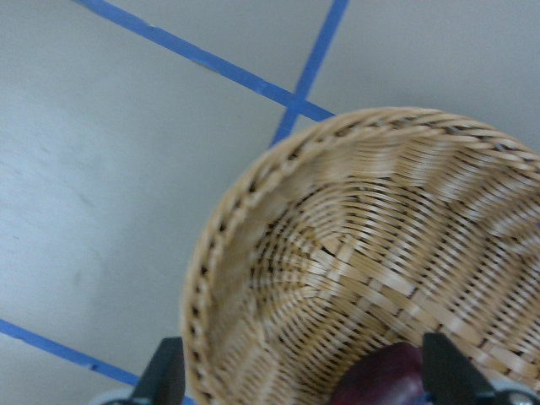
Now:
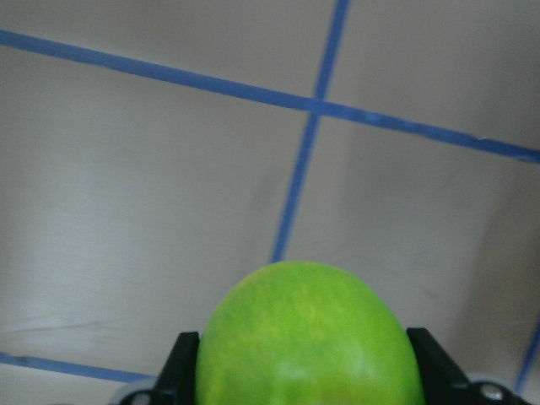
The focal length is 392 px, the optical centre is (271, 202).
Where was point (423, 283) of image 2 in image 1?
[74, 186]
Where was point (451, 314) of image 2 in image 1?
[105, 232]
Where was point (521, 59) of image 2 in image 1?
out of view
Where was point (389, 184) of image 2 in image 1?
[44, 57]
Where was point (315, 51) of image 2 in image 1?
out of view
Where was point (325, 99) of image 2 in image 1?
out of view
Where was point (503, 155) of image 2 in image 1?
[181, 56]
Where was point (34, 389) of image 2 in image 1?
out of view
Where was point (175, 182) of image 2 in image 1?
out of view
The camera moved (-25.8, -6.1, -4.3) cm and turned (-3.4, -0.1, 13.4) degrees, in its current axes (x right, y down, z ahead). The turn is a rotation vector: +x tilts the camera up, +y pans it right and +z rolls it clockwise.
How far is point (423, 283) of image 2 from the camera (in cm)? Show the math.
Match in image 1: (74, 186)
Lens distortion: small
With the camera's turn undone = (74, 186) rotated by (3.4, 0.1, -13.4) degrees = (74, 209)
Disparity in x = 74 - 423 = -349 px
Pixels from centre = 74 - 271 = -197 px
Depth = (focal length * move right - pixels from centre * move ahead) / disparity = (392 * (-25.8) - (-197) * (-4.3)) / (-349) = (-10113.6 - 847.1) / (-349) = -10960.7 / (-349) = 31.4 cm
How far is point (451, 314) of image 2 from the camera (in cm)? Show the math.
Match in image 1: (105, 232)
Lens distortion: small
With the camera's turn undone = (105, 232) rotated by (3.4, 0.1, -13.4) degrees = (115, 246)
Disparity in x = 115 - 451 = -336 px
Pixels from centre = 115 - 271 = -156 px
Depth = (focal length * move right - pixels from centre * move ahead) / disparity = (392 * (-25.8) - (-156) * (-4.3)) / (-336) = (-10113.6 - 670.8) / (-336) = -10784.4 / (-336) = 32.1 cm
